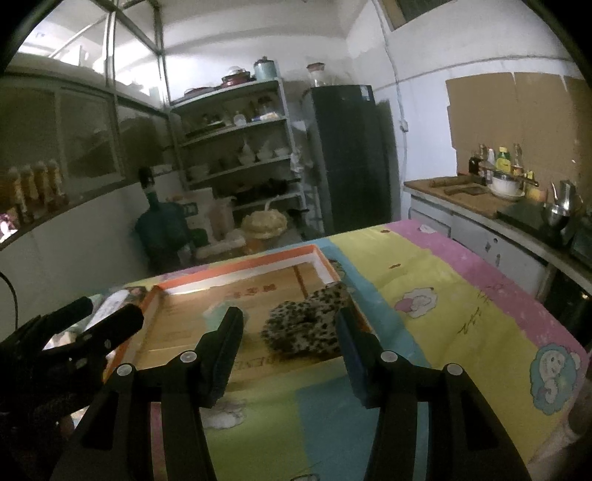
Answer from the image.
Q1. Which is the far one, the spot at pixel x=174, y=166 or the spot at pixel x=398, y=246?
A1. The spot at pixel x=174, y=166.

Q2. Has the spot at pixel x=205, y=156 got more than 0.8m of space between it and the camera?
A2. Yes.

Q3. Which is nearer to us in this shot, the spot at pixel x=294, y=325 or the spot at pixel x=312, y=207?
A3. The spot at pixel x=294, y=325.

Q4. the depth at the spot at pixel x=293, y=87? A rough figure will do.
A4. 1.9m.

Q5. Has the spot at pixel x=266, y=105 got more than 1m of space between it and the camera?
A5. Yes.

Q6. How far apart, point to point, are the spot at pixel x=293, y=87 and the spot at pixel x=312, y=207? A rough figure will do.
A6. 1.3m.

